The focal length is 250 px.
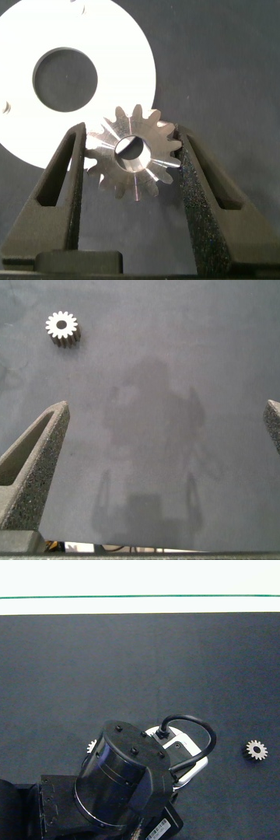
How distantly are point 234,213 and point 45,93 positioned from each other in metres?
0.162

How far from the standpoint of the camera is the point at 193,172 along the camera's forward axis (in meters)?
0.097

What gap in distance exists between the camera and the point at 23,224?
0.066 meters

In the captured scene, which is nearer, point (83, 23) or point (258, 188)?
point (83, 23)

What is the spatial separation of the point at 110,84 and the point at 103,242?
0.410ft

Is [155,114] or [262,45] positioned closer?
[155,114]

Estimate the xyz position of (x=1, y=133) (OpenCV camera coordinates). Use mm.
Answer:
(-106, -5, 181)

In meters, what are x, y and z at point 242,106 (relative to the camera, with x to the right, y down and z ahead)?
(0.080, -0.026, 0.211)

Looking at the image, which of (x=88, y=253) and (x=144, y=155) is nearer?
(x=88, y=253)

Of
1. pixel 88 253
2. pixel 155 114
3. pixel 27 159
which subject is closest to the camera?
pixel 88 253

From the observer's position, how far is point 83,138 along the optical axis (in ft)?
0.330

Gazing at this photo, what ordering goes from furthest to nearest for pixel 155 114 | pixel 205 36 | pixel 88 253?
1. pixel 205 36
2. pixel 155 114
3. pixel 88 253

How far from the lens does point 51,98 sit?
0.625 ft

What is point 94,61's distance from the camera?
0.189 metres

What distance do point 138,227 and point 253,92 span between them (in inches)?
5.54

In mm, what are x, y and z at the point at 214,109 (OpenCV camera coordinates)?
(58, -24, 208)

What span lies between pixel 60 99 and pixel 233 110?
0.137 metres

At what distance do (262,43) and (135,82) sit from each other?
0.348ft

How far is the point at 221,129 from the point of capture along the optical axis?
0.209 m

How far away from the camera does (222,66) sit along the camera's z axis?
0.208 meters

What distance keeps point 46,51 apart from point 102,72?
4.6 cm

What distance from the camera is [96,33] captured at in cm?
18.8

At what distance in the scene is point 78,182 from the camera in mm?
88
